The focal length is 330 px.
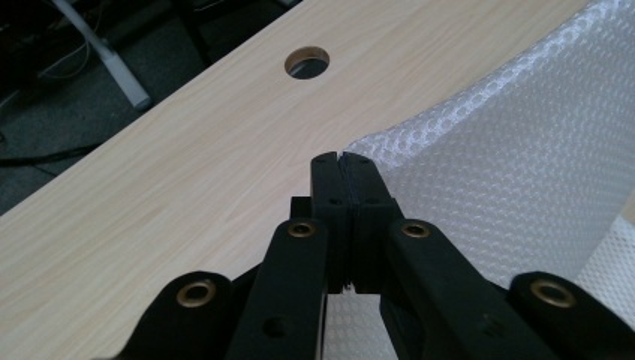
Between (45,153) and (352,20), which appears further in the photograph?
(45,153)

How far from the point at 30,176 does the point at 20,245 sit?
127.5cm

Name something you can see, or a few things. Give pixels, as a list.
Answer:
- mesh [494, 180]

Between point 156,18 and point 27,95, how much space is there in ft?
2.23

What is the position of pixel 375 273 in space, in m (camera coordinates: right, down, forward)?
(0.015, 0.024, 0.085)

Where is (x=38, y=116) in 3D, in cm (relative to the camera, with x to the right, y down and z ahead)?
(-122.0, -27.9, 140.6)

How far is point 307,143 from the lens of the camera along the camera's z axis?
304 millimetres

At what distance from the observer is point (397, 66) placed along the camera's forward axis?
1.087 ft

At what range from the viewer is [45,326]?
0.858 ft

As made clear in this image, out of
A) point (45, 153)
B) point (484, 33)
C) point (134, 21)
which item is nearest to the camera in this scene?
point (484, 33)

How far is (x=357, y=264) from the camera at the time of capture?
8.5cm

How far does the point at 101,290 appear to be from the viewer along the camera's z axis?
0.27 metres

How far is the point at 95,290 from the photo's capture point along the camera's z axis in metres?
0.27

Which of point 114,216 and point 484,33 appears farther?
point 484,33

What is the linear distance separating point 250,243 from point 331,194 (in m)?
0.19

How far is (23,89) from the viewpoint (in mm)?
1507

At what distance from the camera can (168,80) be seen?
1364 mm

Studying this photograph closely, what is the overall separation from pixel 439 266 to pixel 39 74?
2073 millimetres
